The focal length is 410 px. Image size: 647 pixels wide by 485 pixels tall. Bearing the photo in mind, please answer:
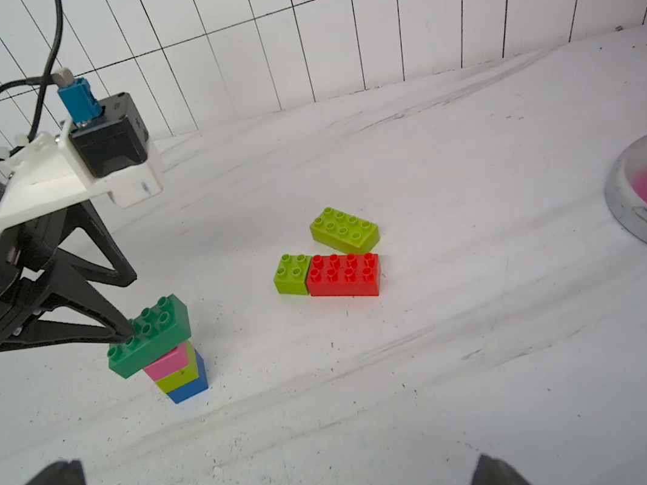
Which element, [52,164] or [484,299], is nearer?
[52,164]

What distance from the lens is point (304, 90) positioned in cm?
64.0

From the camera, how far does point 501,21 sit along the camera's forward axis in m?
0.57

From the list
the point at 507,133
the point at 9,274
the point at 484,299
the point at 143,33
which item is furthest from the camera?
the point at 143,33

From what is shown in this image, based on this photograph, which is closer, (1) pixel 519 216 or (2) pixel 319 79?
(1) pixel 519 216

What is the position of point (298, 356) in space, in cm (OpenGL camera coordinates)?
(-2.4, -9.2, -35.1)

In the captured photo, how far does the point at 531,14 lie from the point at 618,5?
0.10 meters

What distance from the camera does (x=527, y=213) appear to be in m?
0.40

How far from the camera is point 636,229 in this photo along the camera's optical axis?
36.2 cm

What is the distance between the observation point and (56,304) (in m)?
0.22

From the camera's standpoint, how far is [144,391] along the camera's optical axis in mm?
358

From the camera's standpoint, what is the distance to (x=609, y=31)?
575mm

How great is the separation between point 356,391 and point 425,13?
47.2 cm

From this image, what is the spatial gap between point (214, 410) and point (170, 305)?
0.317ft

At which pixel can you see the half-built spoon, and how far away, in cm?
(178, 368), 31.9 cm

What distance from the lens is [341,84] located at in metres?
0.63

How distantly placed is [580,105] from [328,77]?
0.32 meters

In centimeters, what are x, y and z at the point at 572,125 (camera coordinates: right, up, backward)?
(26.1, 11.6, -47.4)
